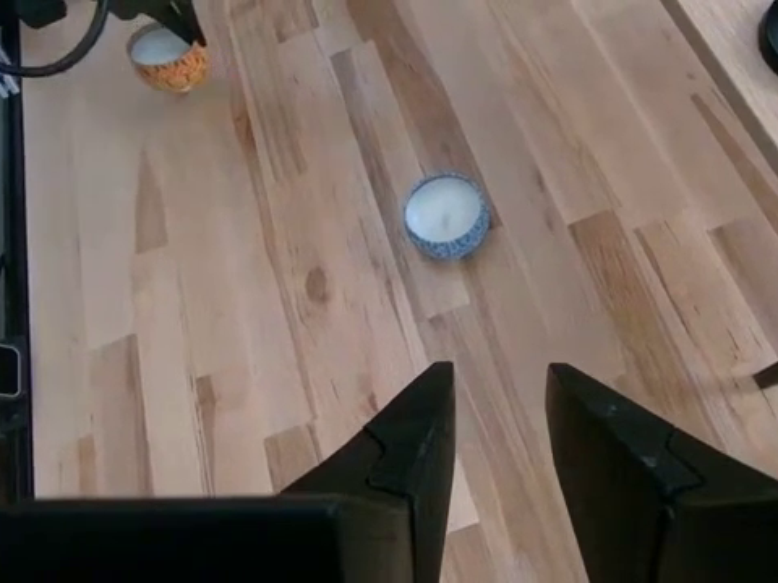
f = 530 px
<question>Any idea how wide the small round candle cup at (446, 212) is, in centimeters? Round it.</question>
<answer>6 centimeters</answer>
